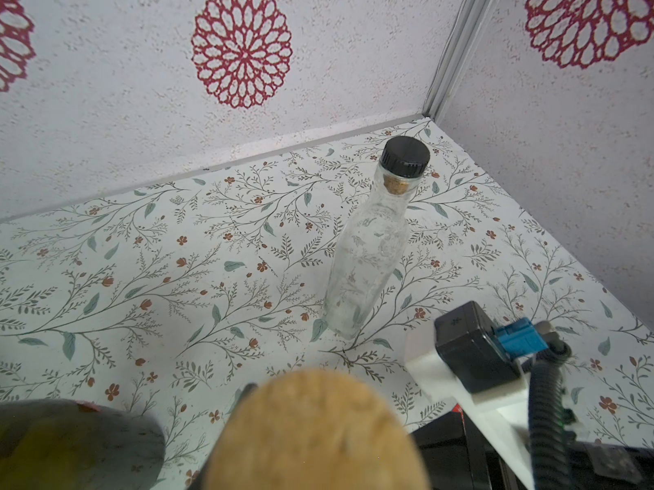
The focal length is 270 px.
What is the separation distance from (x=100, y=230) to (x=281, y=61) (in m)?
0.410

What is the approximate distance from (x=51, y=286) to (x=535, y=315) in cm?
70.1

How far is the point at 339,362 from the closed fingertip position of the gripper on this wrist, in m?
0.279

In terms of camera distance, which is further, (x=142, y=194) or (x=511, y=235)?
(x=511, y=235)

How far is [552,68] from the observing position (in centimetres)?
48.8

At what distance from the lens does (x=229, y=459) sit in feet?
0.201

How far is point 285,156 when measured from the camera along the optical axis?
55.2 centimetres

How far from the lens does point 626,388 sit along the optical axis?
1.266ft

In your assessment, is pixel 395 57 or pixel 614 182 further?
pixel 395 57

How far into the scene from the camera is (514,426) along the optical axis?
134 mm

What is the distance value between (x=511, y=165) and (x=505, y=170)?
0.015 metres

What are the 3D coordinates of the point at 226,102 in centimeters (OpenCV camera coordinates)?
(-18.7, -24.6, 48.9)

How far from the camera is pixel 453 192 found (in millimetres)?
542

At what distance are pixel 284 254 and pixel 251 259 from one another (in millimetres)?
51

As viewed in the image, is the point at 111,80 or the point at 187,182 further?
the point at 187,182

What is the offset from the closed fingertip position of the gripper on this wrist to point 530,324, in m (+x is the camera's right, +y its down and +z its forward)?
(0.101, -0.015, 0.040)

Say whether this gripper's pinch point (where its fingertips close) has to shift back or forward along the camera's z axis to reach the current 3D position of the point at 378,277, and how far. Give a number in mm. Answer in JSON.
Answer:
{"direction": "forward", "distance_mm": 168}

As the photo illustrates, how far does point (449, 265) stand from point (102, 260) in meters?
0.539

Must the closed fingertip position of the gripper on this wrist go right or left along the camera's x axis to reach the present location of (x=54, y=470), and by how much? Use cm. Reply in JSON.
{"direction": "left", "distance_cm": 16.4}

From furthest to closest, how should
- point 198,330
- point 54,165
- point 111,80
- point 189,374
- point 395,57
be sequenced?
point 395,57 > point 54,165 > point 111,80 > point 198,330 > point 189,374

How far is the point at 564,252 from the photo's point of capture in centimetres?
49.4

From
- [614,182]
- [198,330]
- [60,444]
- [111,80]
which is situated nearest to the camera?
[60,444]

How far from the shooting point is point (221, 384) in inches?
12.93

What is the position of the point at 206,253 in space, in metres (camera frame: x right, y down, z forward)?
(-0.191, 0.012, 0.418)

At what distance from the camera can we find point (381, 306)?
404 millimetres

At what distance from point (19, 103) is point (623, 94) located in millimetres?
867

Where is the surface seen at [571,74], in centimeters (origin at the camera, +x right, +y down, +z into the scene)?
(39.2, -25.9, 47.0)
